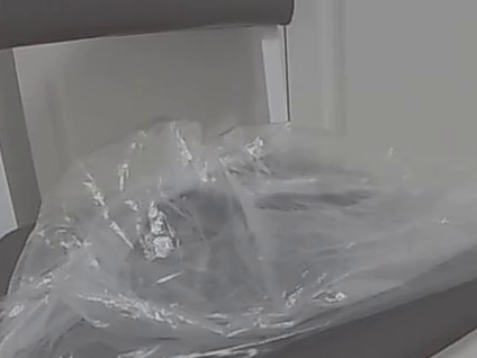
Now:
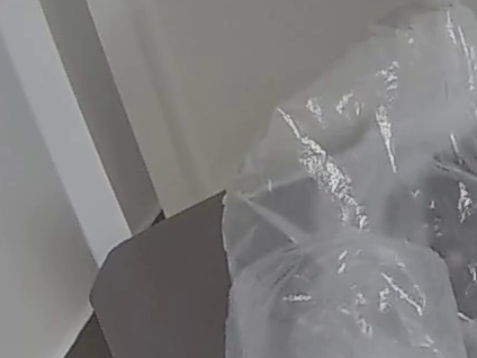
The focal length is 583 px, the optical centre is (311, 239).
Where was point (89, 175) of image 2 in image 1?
out of view
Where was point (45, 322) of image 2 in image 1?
out of view
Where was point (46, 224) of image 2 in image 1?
out of view
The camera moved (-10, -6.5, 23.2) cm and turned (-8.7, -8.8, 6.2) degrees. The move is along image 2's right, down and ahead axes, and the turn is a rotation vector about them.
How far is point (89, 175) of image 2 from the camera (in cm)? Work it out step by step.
Match in image 1: out of view, so can't triangulate
Estimated depth ≈ 32.3 cm
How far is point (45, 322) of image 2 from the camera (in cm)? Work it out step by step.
Match in image 1: out of view, so can't triangulate
Estimated depth ≈ 78.5 cm
